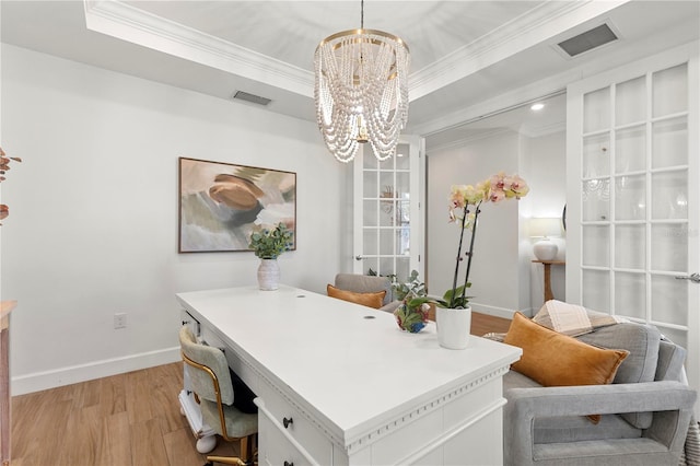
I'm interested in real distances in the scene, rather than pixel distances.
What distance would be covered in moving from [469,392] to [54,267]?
2.99 metres

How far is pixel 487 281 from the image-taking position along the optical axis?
16.3 ft

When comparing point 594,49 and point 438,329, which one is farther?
point 594,49

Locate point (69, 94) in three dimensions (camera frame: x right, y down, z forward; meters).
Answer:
(-2.15, -1.06, 2.60)

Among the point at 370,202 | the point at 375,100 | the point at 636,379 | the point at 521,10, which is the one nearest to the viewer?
the point at 636,379

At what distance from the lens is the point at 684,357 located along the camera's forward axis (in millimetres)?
1459

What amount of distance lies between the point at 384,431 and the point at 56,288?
2.88 meters

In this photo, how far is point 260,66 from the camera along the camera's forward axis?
296 cm

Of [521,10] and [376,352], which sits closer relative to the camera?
[376,352]

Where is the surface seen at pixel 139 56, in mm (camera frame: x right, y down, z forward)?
(-1580, -1326, 2547)

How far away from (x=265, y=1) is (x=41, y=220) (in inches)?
88.1

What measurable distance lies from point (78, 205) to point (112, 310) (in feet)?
2.86

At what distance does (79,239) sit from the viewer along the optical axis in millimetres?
2627

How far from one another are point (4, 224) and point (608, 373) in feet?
12.0

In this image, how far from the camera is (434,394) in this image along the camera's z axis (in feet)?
2.89

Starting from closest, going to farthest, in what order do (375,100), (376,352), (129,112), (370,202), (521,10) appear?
(376,352)
(375,100)
(521,10)
(129,112)
(370,202)

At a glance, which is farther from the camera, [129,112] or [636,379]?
[129,112]

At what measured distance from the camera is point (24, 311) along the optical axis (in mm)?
2439

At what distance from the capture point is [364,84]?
73.7 inches

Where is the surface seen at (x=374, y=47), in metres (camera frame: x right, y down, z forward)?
(0.21, -1.56, 2.85)

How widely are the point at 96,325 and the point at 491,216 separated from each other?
15.6 feet

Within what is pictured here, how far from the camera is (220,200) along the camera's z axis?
10.7 feet

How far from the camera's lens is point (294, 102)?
341 cm
